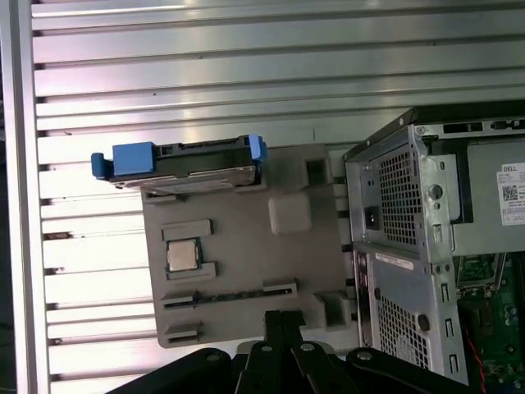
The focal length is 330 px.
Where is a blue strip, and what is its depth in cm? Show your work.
Position in the image: (134, 159)
Edge pixels: (113, 161), (153, 156)
Apparent size = sqrt((153 - 113)^2 + (161 - 156)^2) = 40 px
True size ≈ 2.7 cm
Distance from the camera = focal length * true size / apparent size = 330 * 2.7 / 40 = 22.3 cm
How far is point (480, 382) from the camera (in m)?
0.353
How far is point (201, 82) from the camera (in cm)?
38.4
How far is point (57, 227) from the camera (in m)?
0.372
